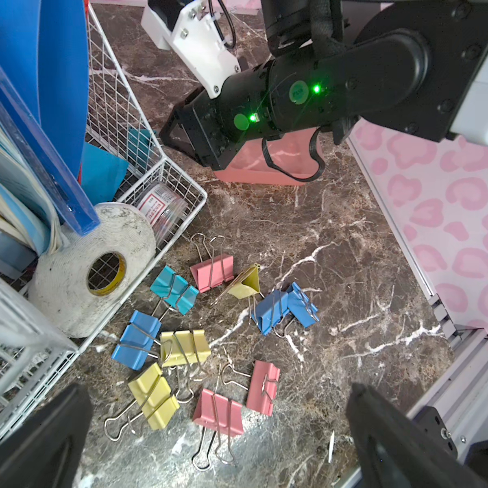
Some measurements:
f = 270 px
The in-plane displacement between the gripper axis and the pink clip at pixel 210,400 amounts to 0.01 m left and 0.19 m down.
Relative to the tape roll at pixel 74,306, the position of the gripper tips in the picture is lower.
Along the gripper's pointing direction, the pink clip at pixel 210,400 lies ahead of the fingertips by 0.13 m.
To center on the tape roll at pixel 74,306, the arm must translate left.
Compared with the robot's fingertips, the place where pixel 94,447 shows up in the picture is lower.
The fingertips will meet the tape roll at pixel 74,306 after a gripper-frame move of 0.12 m left, 0.06 m down and 0.12 m forward.
